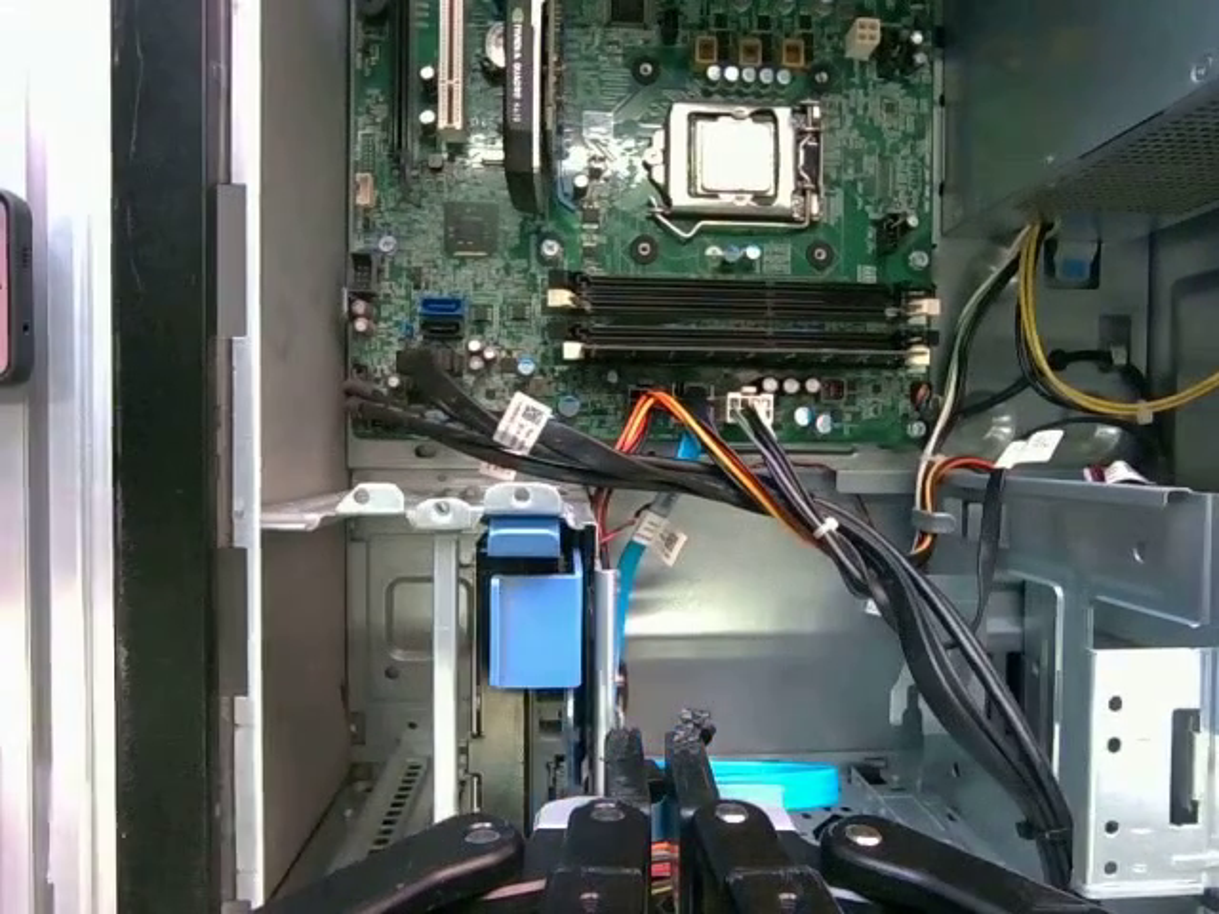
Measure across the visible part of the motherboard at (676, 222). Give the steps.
Actual size ~ 24.5 cm
Edges: (351, 222), (932, 222)
Size in the image = 932 - 351 = 581 px
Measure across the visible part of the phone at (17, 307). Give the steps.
Actual size ~ 7.5 cm
Edges: (17, 197), (17, 383)
Size in the image = 383 - 197 = 186 px
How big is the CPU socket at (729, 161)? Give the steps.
Actual size ~ 6.3 cm
Edges: (646, 161), (797, 161)
Size in the image = 797 - 646 = 151 px
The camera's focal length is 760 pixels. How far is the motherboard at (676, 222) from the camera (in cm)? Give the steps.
Depth = focal length * actual size / size in the image = 760 * 24.5 / 581 = 32.0 cm
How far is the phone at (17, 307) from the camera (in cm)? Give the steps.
Depth = focal length * actual size / size in the image = 760 * 7.5 / 186 = 30.6 cm
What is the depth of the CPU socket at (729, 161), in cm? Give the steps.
Depth = focal length * actual size / size in the image = 760 * 6.3 / 151 = 31.7 cm
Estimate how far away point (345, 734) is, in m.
0.305
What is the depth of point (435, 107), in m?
0.305
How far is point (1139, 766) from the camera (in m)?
0.180
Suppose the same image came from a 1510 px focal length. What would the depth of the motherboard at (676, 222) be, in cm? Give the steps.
Depth = focal length * actual size / size in the image = 1510 * 24.5 / 581 = 63.7 cm
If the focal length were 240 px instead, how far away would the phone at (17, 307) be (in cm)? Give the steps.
Depth = focal length * actual size / size in the image = 240 * 7.5 / 186 = 9.7 cm
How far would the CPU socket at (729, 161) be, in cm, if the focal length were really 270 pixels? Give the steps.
Depth = focal length * actual size / size in the image = 270 * 6.3 / 151 = 11.3 cm
